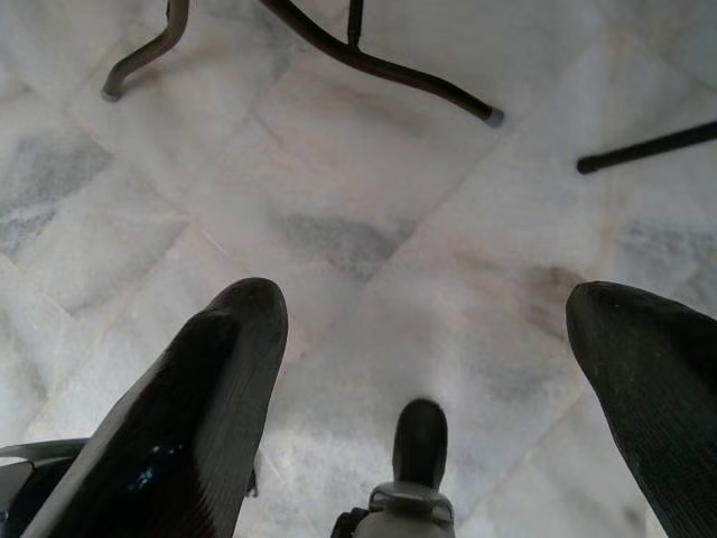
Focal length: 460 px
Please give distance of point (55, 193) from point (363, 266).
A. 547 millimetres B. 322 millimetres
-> A
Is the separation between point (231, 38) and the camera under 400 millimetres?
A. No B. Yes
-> A
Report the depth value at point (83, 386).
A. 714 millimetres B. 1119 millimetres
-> A
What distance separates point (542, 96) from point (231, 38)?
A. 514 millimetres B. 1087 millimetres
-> A
